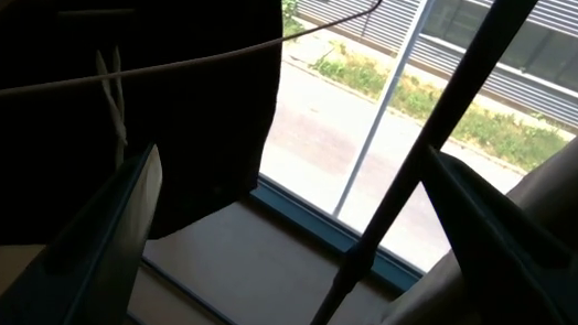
* **3D distance between the spot at (430, 314) and the spot at (157, 274):** 756mm
* **3D distance between the spot at (202, 225) and the spot at (319, 219):** 409mm
* **3D distance between the spot at (271, 229) and the spot at (189, 307):** 363mm
* **larger camera distance the spot at (189, 307) or the spot at (319, 219):** The spot at (319, 219)
* **camera depth of the spot at (430, 314):** 783mm
